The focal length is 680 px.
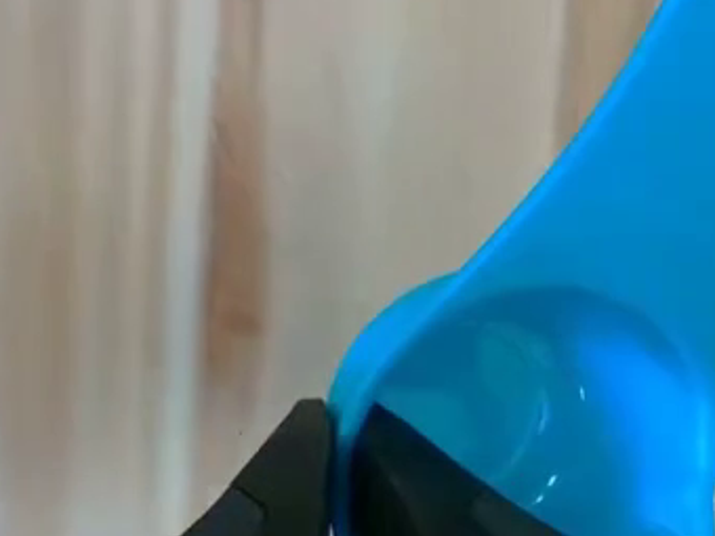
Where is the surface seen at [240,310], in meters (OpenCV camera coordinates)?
(-0.028, 0.010, 0.160)

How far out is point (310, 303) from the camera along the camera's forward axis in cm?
16.7

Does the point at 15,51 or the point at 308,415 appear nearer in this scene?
the point at 308,415

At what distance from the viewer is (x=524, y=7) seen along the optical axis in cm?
19.1

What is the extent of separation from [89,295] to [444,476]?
3.89 inches

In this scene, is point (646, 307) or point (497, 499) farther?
point (646, 307)

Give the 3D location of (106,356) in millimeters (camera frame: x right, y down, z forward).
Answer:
(-57, 20, 147)

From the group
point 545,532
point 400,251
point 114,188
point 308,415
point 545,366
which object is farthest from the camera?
point 400,251

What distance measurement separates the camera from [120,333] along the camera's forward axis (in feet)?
0.488

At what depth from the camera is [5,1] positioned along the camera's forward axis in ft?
0.454

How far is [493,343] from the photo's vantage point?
12.0 cm

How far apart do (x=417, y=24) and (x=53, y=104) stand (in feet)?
0.298

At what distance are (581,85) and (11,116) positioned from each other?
148 mm

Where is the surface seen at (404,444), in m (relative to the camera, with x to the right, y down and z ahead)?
(0.006, 0.023, 0.087)

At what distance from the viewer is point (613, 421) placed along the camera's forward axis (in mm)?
128

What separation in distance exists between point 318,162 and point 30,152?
0.216 feet

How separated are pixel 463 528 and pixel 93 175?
11.5 centimetres

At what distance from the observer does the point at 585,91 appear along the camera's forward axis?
0.655 feet

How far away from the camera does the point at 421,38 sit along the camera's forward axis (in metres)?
0.178

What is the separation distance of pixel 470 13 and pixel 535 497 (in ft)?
0.401

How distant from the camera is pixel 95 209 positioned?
0.146m

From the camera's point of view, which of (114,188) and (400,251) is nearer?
(114,188)

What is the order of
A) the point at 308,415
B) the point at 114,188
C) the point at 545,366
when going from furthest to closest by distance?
the point at 114,188 → the point at 545,366 → the point at 308,415
